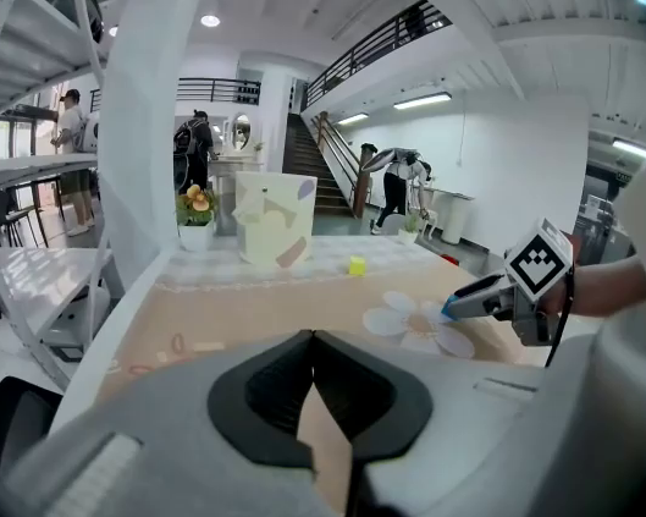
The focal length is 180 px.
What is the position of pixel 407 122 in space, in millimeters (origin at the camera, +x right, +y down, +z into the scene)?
(1817, -2794, 3112)

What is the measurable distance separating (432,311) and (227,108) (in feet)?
21.416

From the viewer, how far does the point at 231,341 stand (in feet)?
0.656

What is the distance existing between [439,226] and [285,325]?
135.84 inches

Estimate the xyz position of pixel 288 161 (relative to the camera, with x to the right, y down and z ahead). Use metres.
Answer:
(-0.483, -1.387, 2.402)

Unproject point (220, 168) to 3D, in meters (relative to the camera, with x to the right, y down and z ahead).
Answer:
(-1.464, -1.284, 2.218)

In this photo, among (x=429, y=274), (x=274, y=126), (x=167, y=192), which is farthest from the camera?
(x=274, y=126)

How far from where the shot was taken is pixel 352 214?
3.398 metres

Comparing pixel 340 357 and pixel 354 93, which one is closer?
pixel 340 357

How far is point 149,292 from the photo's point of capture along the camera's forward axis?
0.228 meters

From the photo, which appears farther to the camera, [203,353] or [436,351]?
[436,351]

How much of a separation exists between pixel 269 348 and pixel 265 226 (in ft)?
0.934

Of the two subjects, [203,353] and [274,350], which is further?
[203,353]

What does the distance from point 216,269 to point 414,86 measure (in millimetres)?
4079

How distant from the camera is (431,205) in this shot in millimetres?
2995

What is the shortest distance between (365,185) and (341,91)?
2379mm

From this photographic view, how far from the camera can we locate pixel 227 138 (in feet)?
7.952

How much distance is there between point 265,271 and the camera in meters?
0.356

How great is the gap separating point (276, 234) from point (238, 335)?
0.649 feet

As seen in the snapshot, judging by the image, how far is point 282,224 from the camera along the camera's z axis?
340 mm

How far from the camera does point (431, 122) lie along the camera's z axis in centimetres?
270.5

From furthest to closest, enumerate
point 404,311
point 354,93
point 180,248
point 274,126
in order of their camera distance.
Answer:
point 354,93 → point 274,126 → point 180,248 → point 404,311

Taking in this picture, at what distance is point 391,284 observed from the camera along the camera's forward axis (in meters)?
0.380
